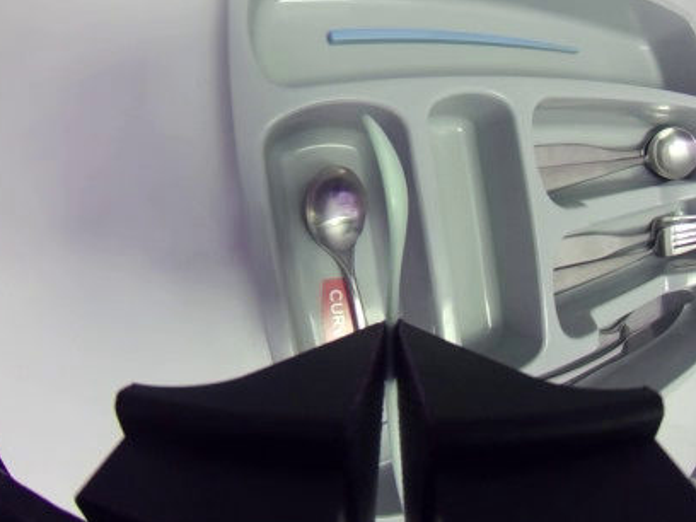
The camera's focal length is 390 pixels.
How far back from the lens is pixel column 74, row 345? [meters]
Roughly 0.156 m
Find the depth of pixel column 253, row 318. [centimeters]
Roughly 17.6 cm
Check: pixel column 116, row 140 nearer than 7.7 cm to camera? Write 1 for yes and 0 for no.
0
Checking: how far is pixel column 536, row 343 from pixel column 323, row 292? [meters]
Roughly 0.102 m
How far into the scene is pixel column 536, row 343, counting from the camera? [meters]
Roughly 0.163 m
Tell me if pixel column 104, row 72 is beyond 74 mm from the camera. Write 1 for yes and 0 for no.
1
